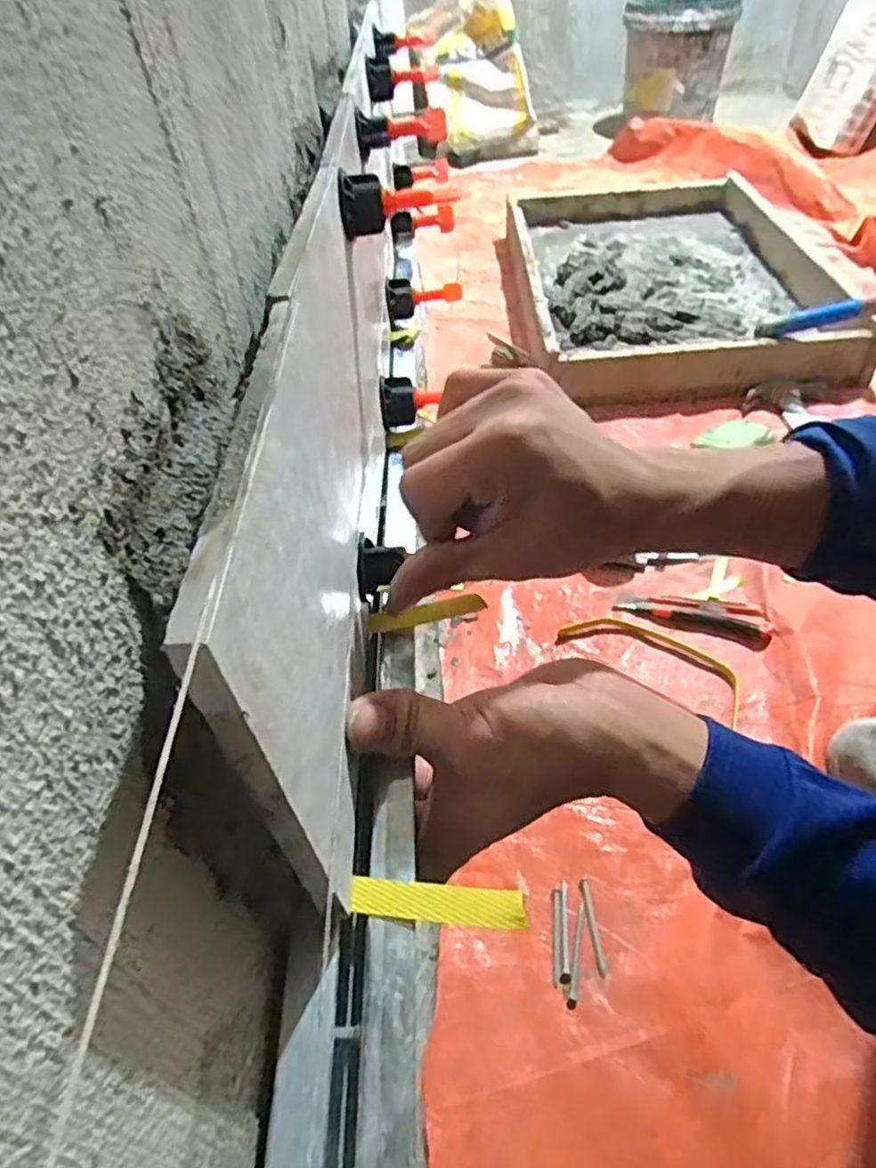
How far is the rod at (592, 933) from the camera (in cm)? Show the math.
Opposite edges: (582, 879), (604, 978)
Real span ~ 8.6 cm
Apparent span = sqrt((604 - 582)**2 + (978 - 879)**2) = 101 px
Focal length ~ 680 px
Distance = focal length * real span / apparent span = 680 * 8.6 / 101 = 57.9 cm
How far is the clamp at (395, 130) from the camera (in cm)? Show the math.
Opposite edges: (356, 136), (447, 133)
Real span ~ 6.0 cm
Apparent span = sqrt((447 - 356)**2 + (136 - 133)**2) = 91 px
Distance = focal length * real span / apparent span = 680 * 6.0 / 91 = 44.8 cm
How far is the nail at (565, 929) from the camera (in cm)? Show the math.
Opposite edges: (564, 883), (564, 985)
Real span ~ 8.6 cm
Apparent span = 985 - 883 = 102 px
Distance = focal length * real span / apparent span = 680 * 8.6 / 102 = 57.3 cm
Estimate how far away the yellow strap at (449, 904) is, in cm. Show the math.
Opposite edges: (348, 896), (527, 913)
Real span ~ 6.1 cm
Apparent span = sqrt((527 - 348)**2 + (913 - 896)**2) = 180 px
Distance = focal length * real span / apparent span = 680 * 6.1 / 180 = 23.0 cm
